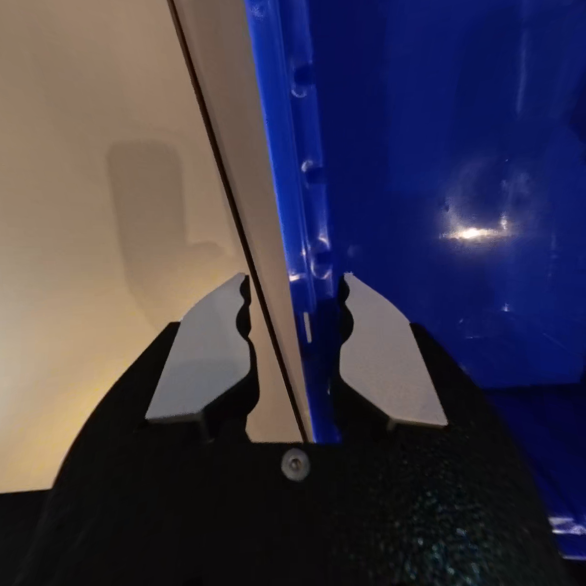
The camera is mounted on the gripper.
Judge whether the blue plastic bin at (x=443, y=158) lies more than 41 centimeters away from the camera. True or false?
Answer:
false
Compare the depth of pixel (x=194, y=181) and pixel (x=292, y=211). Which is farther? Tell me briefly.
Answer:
My answer is pixel (x=194, y=181).
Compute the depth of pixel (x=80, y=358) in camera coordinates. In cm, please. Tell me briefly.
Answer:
I'd say 25.0 centimeters.
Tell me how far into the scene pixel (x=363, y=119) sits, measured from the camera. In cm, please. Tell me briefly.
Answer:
Close to 16.3 centimeters.
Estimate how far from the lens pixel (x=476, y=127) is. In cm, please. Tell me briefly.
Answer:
It's roughly 15.9 centimeters from the lens.
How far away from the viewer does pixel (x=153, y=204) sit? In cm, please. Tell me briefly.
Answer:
Roughly 19.3 centimeters.
